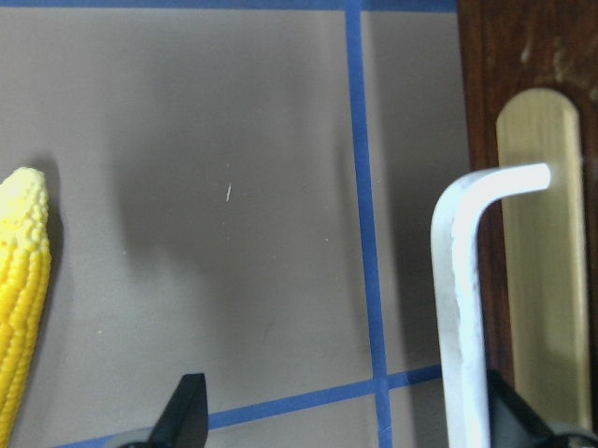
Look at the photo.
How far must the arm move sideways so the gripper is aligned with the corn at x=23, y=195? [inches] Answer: left by 5.4
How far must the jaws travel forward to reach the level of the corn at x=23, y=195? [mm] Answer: 42
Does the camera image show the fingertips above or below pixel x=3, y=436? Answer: above
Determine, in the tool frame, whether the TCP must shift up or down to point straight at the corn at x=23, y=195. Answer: up
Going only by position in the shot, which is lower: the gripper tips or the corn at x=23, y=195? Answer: the gripper tips
